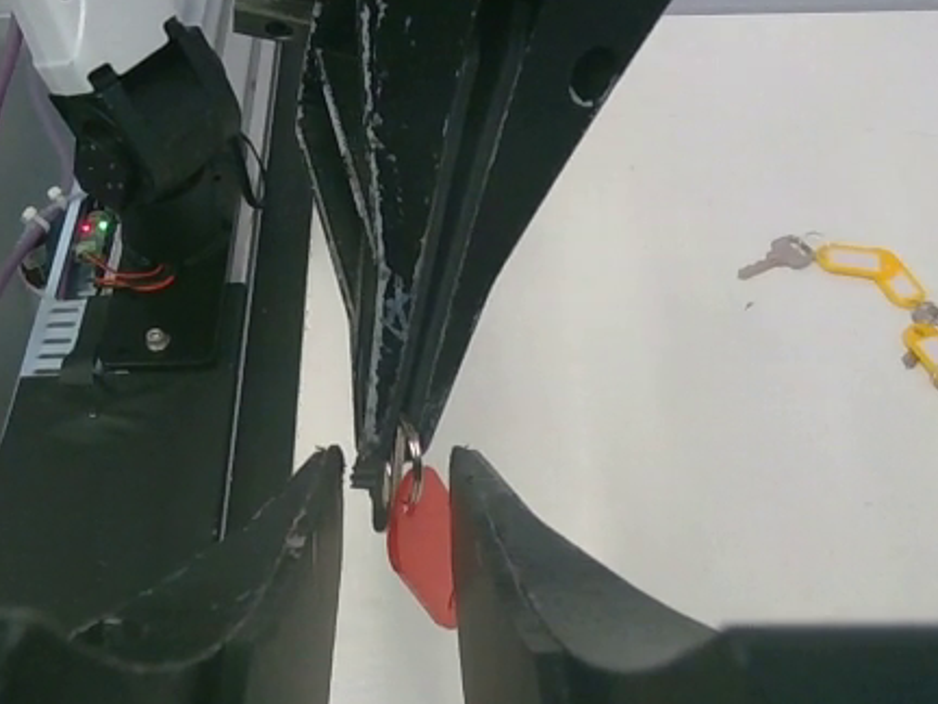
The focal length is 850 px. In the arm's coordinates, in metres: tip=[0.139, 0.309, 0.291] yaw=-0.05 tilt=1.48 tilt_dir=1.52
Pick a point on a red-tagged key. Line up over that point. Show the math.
Red-tagged key: pixel (422, 526)
Spot straight below the gripper: (396, 511)
Gap right in the image: about 0.005 m
Gap up in the image: about -0.003 m
Image right, in the arm's axes = (cos(yaw), sin(yaw)) = (cos(-0.05), sin(-0.05)) = (0.999, -0.050)
Image up, in the arm's axes = (-sin(yaw), cos(yaw)) = (0.050, 0.999)
Move = gap right * image right + gap up * image up = 0.005 * (0.999, -0.050) + (-0.003) * (0.050, 0.999) = (0.005, -0.003) m
New position = tip + move = (0.139, 0.309) + (0.005, -0.003) = (0.144, 0.306) m
Length of the move = sqrt(0.005^2 + (-0.003)^2) = 0.006 m
Lined up already (within 0.02 m)? 0.006 < 0.02, so yes
